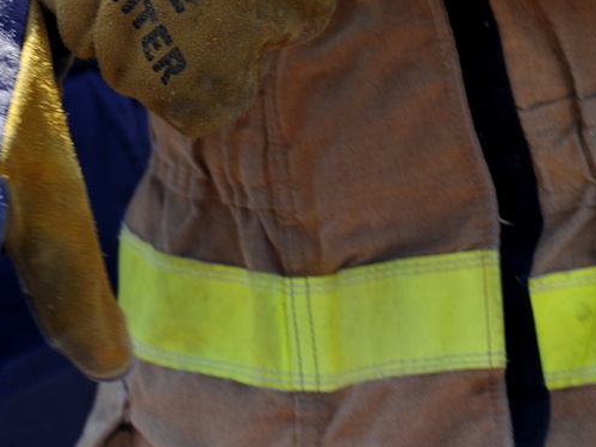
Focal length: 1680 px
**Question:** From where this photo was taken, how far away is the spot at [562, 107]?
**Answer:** 872mm

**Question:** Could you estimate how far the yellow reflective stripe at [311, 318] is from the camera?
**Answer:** 923mm

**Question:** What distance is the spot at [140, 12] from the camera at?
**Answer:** 819mm

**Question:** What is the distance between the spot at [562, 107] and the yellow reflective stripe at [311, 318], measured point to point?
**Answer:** 177mm

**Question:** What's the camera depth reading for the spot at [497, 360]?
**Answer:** 877mm

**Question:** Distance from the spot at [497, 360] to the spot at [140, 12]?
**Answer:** 266mm

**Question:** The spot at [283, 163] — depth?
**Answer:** 931mm

